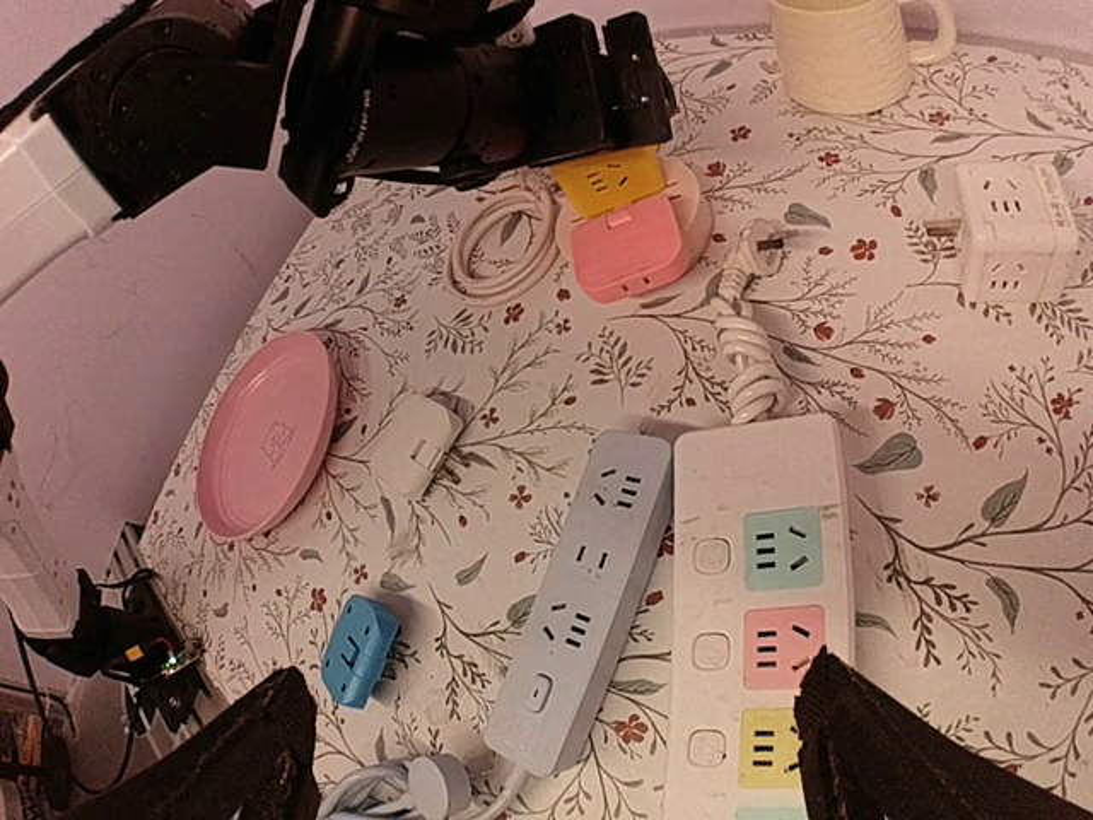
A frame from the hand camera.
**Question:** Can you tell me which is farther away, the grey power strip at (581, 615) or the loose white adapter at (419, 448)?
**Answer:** The loose white adapter.

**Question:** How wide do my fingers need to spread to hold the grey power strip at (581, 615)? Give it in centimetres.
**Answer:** 4.8 cm.

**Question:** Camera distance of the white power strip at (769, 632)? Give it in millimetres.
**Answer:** 215 mm.

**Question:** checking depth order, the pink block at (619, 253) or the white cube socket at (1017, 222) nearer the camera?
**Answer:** The white cube socket.

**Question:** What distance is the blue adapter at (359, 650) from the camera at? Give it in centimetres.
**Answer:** 31.0 cm.

